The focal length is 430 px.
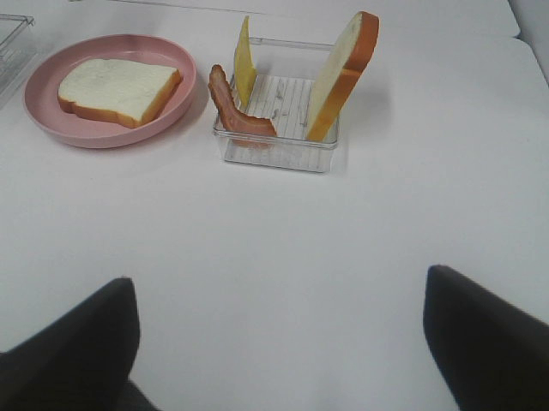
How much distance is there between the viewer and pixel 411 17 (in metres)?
0.689

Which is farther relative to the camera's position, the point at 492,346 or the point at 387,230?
the point at 387,230

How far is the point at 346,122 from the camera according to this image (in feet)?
1.734

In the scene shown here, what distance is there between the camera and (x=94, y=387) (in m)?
0.094

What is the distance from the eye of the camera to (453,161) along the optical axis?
48.8cm

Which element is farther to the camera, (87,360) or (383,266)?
(383,266)

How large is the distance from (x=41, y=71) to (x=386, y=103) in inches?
17.22

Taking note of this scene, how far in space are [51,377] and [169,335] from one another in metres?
0.296

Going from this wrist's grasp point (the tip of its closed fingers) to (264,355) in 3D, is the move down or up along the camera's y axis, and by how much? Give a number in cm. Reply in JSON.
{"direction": "down", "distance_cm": 10.2}

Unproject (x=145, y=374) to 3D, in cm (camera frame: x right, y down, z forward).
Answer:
(-10.0, 14.4, 33.6)

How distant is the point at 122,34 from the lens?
1.940 feet

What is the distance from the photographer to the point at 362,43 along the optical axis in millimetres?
411

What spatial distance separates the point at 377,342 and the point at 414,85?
36.4cm

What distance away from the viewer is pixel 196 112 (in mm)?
538

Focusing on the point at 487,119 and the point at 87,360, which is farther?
the point at 487,119

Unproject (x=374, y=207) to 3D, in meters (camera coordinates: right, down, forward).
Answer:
(0.103, 0.018, 0.443)

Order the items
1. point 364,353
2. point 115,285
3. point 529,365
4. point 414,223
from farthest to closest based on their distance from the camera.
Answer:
1. point 414,223
2. point 364,353
3. point 115,285
4. point 529,365

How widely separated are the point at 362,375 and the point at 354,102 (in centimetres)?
34.0

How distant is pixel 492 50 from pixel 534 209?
11.64 inches

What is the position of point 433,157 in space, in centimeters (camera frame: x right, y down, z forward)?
(18.2, -3.8, 49.1)

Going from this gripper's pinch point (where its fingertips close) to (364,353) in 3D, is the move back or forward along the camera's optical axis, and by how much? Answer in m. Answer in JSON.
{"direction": "forward", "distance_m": 0.226}

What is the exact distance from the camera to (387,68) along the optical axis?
1.972 feet

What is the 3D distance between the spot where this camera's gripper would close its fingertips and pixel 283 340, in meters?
0.250

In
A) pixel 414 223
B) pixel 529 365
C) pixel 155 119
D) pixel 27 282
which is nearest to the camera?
pixel 529 365

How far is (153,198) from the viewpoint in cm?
44.8

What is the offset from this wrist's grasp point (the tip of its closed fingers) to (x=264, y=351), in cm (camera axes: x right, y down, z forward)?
(-0.8, 9.9, 22.6)

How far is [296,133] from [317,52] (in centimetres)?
12.0
